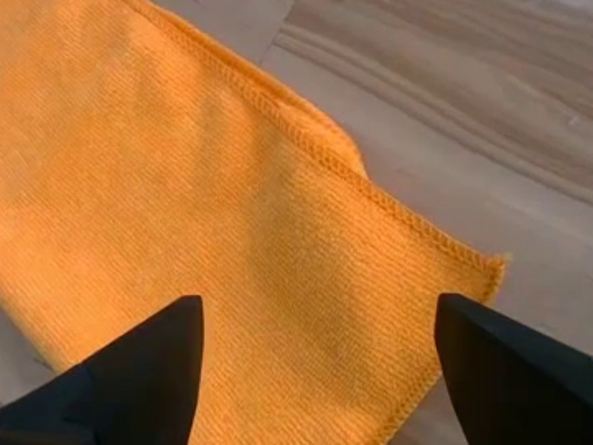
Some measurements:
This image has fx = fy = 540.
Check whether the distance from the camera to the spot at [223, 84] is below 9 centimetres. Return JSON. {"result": false}
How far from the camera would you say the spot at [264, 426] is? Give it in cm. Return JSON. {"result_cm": 20.0}
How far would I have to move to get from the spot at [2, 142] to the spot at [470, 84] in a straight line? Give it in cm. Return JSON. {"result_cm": 21.5}
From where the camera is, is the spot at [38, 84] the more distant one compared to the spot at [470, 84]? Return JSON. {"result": true}
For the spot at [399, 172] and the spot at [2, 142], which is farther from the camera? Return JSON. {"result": "spot at [2, 142]"}
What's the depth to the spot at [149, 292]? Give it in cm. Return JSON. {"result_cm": 22.2}
